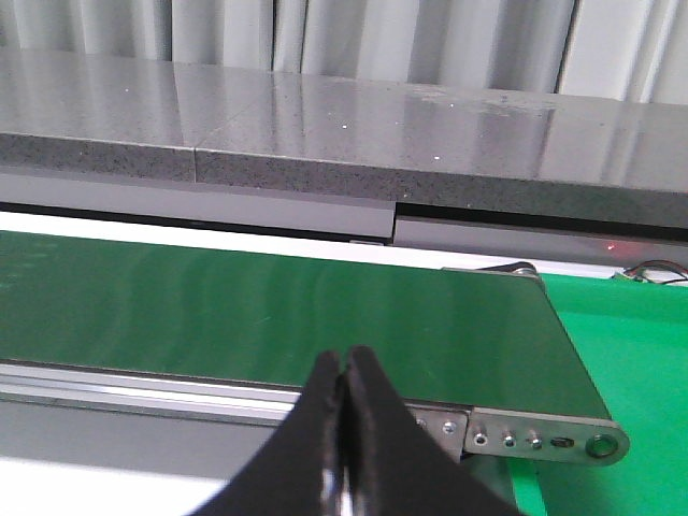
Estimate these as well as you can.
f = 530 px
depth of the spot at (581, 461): 278 millimeters
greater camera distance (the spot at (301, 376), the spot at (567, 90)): the spot at (567, 90)
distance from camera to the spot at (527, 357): 319 millimeters
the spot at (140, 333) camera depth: 315 millimeters
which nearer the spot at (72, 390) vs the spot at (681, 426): the spot at (72, 390)
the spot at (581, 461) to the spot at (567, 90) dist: 954 millimeters
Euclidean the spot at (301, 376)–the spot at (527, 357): 137 millimeters
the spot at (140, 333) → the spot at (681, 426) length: 365 millimeters
